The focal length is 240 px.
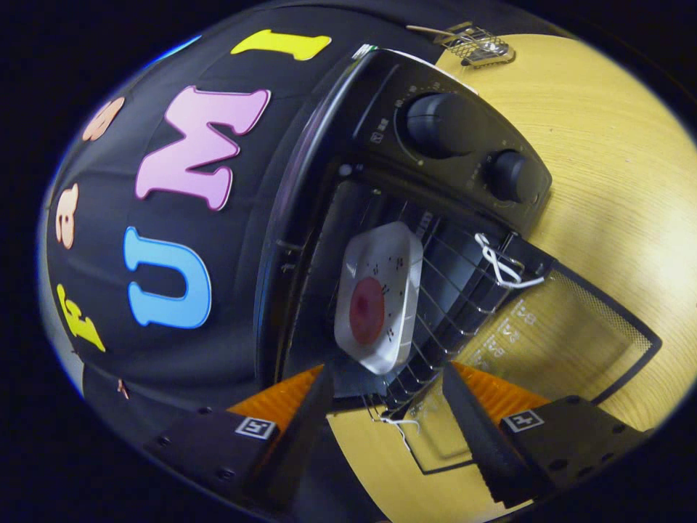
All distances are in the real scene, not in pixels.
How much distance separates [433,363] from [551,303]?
0.119 m

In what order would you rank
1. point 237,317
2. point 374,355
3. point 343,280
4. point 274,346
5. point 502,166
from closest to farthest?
point 502,166, point 274,346, point 374,355, point 343,280, point 237,317

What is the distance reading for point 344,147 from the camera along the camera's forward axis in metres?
0.090

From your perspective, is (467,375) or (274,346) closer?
(467,375)

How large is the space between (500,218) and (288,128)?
57.5 centimetres

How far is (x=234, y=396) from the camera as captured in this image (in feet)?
2.081

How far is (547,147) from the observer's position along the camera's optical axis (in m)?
0.147

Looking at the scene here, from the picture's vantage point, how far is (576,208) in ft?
0.402

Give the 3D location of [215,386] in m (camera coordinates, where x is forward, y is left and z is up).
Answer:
(0.641, 0.507, -0.492)

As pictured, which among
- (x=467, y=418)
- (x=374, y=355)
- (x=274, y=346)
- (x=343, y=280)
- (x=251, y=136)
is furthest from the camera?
(x=251, y=136)

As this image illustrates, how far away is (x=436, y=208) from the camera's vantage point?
12.0cm

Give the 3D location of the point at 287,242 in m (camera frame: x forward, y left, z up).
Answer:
(0.107, 0.029, 0.010)

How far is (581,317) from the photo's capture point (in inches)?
4.20

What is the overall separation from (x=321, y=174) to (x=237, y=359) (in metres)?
0.835

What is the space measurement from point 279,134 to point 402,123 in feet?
1.807

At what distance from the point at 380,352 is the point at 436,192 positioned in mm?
171

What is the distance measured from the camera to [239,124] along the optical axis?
459 mm

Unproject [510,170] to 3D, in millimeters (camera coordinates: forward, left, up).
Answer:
(101, -87, 61)

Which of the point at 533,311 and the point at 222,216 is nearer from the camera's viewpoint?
the point at 533,311

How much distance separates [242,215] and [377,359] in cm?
52.7

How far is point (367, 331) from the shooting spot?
23.6 centimetres

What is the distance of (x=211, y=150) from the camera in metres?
0.467

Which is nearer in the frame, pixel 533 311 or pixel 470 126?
pixel 470 126
